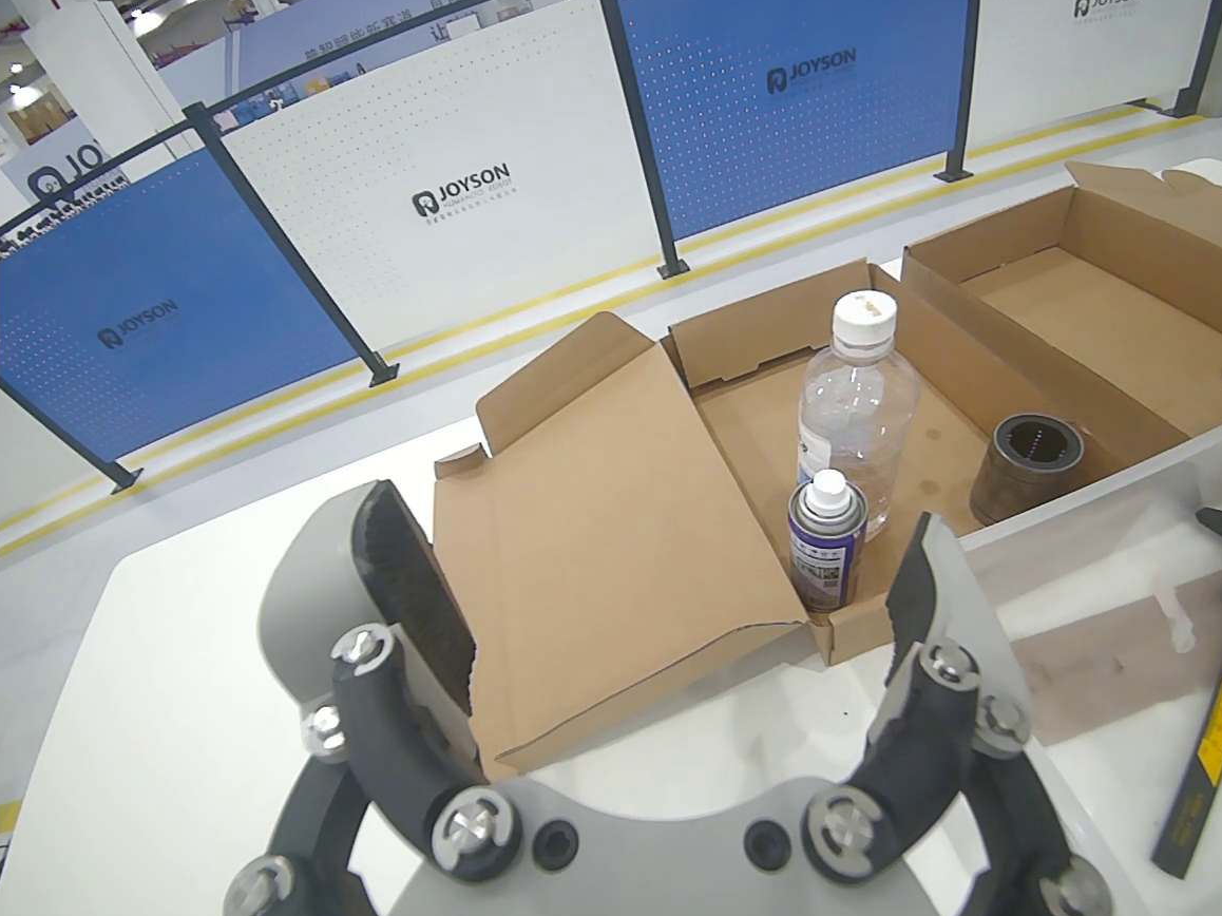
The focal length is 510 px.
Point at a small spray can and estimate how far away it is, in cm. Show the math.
Pixel: (827, 540)
Edges: (789, 540), (864, 540)
Span in pixels = 864 - 789 = 75 px
Actual span ≈ 4.2 cm
Distance = focal length * actual span / span in pixels = 510 * 4.2 / 75 = 28.6 cm
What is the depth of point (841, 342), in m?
0.261
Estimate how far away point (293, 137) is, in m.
1.729
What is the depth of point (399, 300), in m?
2.231
